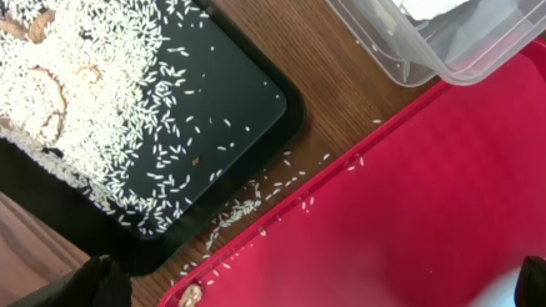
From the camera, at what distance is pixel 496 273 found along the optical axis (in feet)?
1.221

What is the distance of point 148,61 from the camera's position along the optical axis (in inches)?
12.09

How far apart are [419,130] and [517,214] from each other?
13.3 cm

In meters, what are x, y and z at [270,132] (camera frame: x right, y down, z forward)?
(-0.001, -0.017, 0.325)

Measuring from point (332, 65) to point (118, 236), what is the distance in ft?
0.716

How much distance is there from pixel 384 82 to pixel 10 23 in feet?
0.897

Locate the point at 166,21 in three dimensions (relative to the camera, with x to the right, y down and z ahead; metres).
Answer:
(-0.076, -0.096, 0.300)

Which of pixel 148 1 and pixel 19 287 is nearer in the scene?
pixel 148 1

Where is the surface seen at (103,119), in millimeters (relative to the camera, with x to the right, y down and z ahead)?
(-125, -26, 317)

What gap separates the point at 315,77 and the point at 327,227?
12.9cm

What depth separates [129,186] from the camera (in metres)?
0.333

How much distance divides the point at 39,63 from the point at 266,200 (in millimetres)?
194

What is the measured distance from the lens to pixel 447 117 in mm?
329

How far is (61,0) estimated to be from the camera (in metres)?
0.294

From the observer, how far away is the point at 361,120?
328mm

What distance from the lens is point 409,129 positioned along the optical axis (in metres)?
0.331

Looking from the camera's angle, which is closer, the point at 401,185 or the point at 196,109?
the point at 196,109

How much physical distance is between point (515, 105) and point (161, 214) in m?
0.312

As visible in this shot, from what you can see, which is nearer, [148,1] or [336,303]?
[148,1]

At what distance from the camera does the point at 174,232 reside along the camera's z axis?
34.4 centimetres

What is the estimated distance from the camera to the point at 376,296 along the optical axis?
0.372 meters
